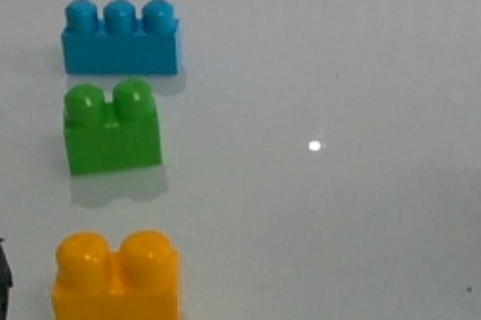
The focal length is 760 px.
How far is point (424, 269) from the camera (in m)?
0.45
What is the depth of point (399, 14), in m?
0.75
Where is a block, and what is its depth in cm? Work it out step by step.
Pixel: (115, 298)
Edges: (52, 291), (177, 286)
Apparent size = sqrt((177 - 52)**2 + (291 - 286)**2) = 125 px
True size ~ 6.3 cm
Depth = focal length * true size / apparent size = 760 * 6.3 / 125 = 38.3 cm
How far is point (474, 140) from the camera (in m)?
0.56
